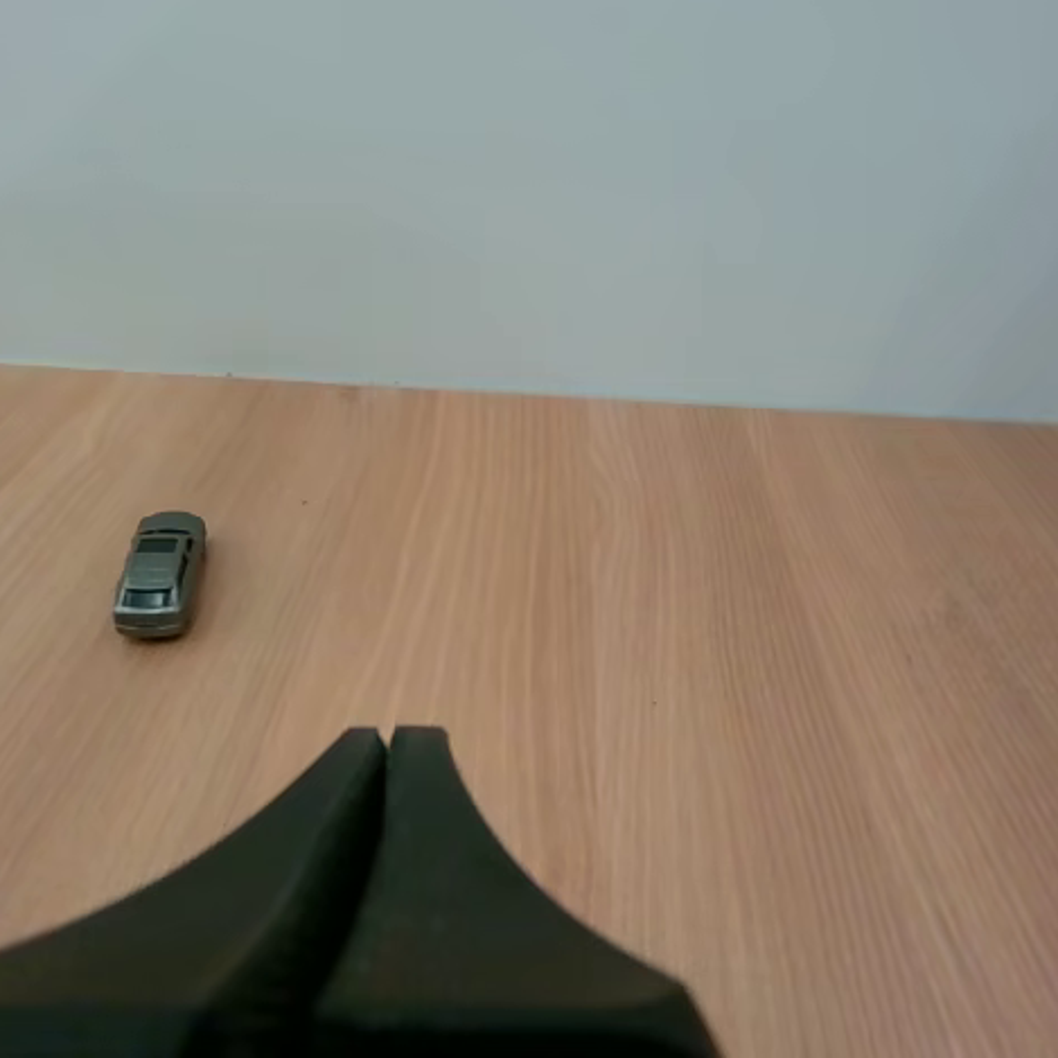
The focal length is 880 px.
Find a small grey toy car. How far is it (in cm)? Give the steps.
Location: (156, 589)
Opposite edges: (124, 568), (198, 582)
Apparent size = √((198 − 124)² + (582 − 568)²) = 75 px
Real size ≈ 2.6 cm
Distance = focal length × real size ÷ apparent size = 880 × 2.6 ÷ 75 = 30.5 cm
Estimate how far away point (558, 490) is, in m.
0.412
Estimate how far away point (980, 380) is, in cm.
47.2
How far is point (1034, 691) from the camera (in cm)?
31.1
